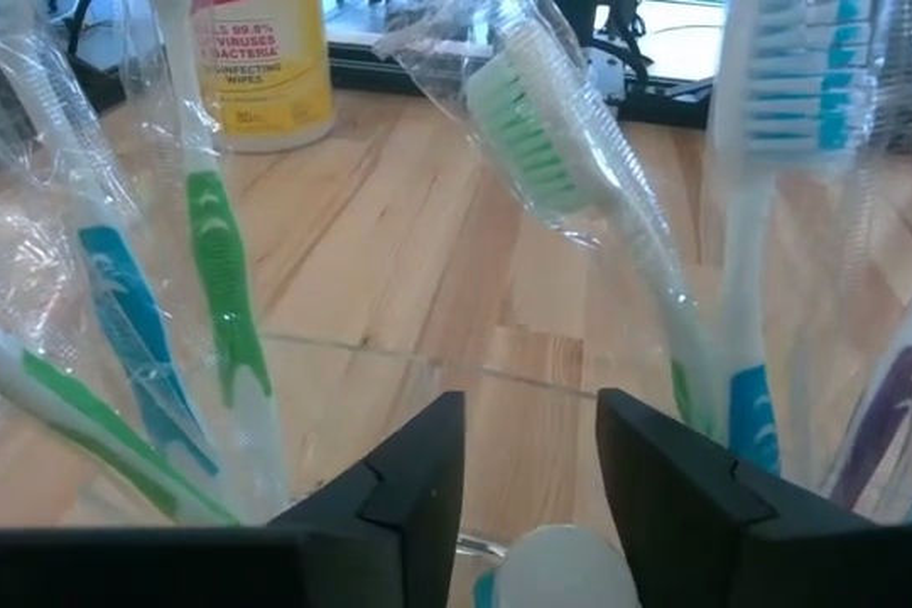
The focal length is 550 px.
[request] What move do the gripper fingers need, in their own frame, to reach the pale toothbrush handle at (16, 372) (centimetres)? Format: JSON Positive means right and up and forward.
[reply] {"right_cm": -8, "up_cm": 2, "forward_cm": -2}
